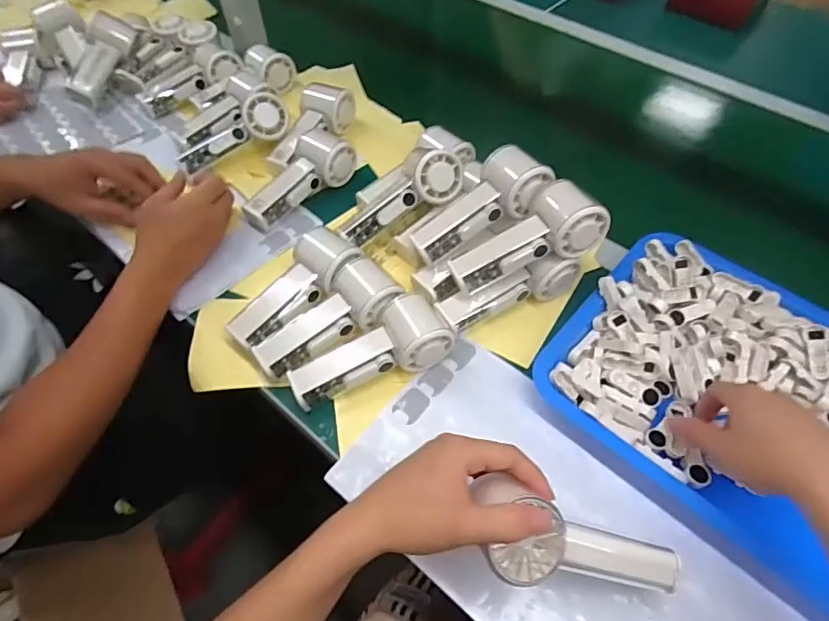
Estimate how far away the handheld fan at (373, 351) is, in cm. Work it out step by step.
Edges: (303, 408), (439, 315)
True span ≈ 15.5 cm
Span in the image = √((439 - 303)² + (408 - 315)²) = 165 px
Focal length ≈ 490 px
Depth = focal length · true span / span in the image = 490 · 15.5 / 165 = 46.0 cm
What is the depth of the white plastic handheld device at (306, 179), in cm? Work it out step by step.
Edges: (341, 138), (265, 231)
True span ≈ 14.8 cm
Span in the image = √((341 - 265)² + (231 - 138)²) = 120 px
Depth = focal length · true span / span in the image = 490 · 14.8 / 120 = 60.4 cm
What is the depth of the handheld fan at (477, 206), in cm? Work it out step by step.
Edges: (426, 265), (533, 158)
True span ≈ 15.6 cm
Span in the image = √((533 - 426)² + (265 - 158)²) = 151 px
Depth = focal length · true span / span in the image = 490 · 15.6 / 151 = 50.6 cm
